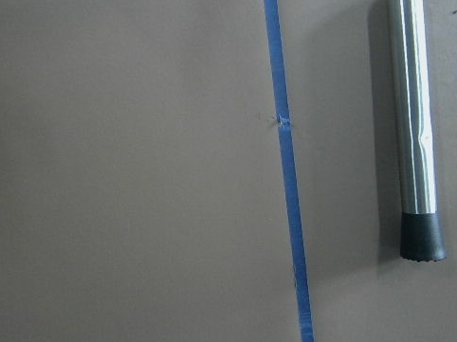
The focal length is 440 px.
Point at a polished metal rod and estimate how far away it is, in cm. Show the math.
Pixel: (422, 235)
Edge pixels: (397, 119), (431, 118)
Size in pixels = sqrt((431 - 397)^2 + (119 - 118)^2) = 34 px
True size ≈ 2.4 cm
Depth = focal length * true size / size in pixels = 440 * 2.4 / 34 = 31.1 cm
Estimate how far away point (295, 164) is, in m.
0.348
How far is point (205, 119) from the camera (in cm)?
34.8
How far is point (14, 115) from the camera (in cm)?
35.5
